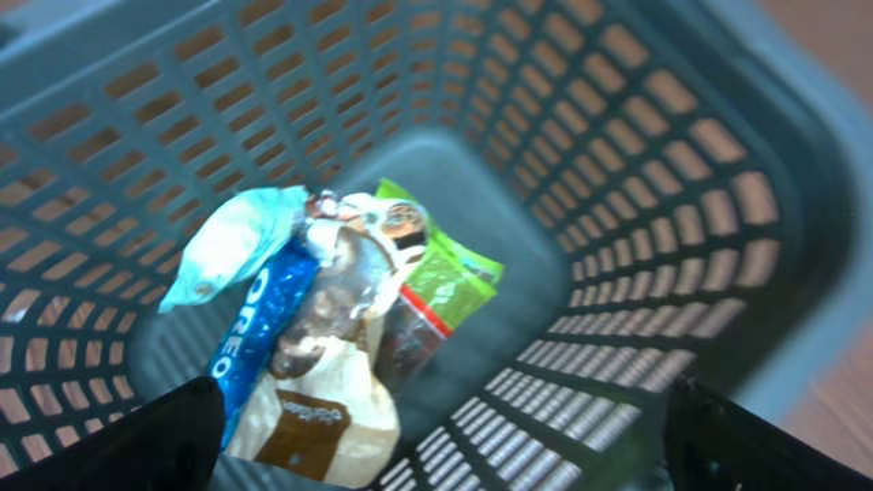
how much distance between gripper fingers and the basket at (619, 138)
Measure in inches.
Answer:
Distance is 9.4 in.
What's the along-axis gap between the gripper tips and the blue packet at (287, 274)? Measure in inches.
Answer:
About 9.0 in, forward only.
The blue packet at (287, 274), relative to the gripper: left side or right side?
Answer:
Should be left.
